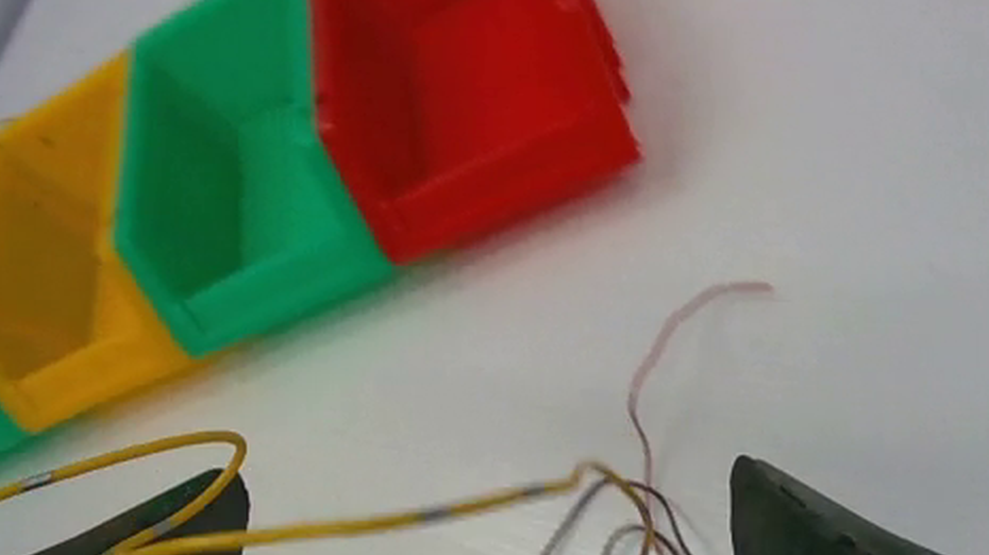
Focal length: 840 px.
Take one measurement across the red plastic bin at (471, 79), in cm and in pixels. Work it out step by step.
Actual size: about 11.9 cm
Edges: (318, 91), (593, 3)
Apparent size = sqrt((593 - 318)^2 + (91 - 3)^2) = 289 px
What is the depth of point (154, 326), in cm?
41.8
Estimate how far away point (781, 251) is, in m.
0.316
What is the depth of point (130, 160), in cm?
40.7
